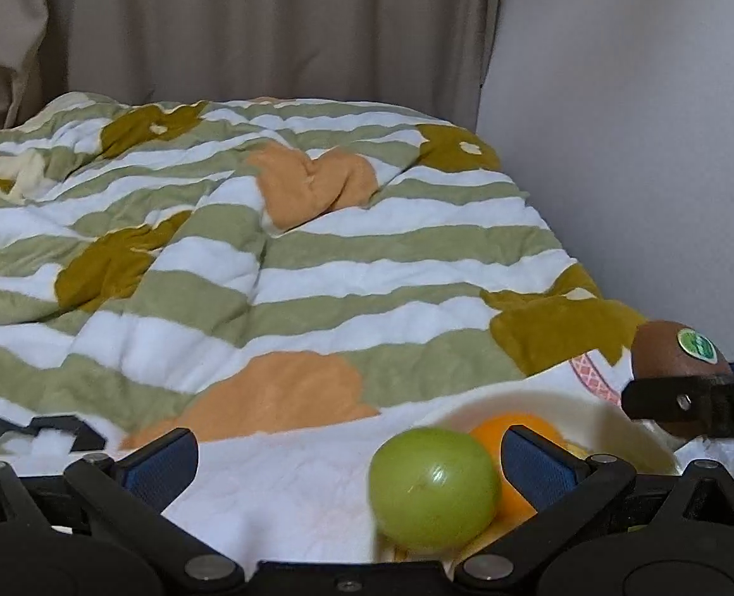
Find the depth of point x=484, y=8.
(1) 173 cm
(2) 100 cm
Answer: 2
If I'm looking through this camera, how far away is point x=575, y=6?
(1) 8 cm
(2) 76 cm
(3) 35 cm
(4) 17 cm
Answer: 2
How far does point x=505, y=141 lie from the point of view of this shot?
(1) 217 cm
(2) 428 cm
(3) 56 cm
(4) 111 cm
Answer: 4
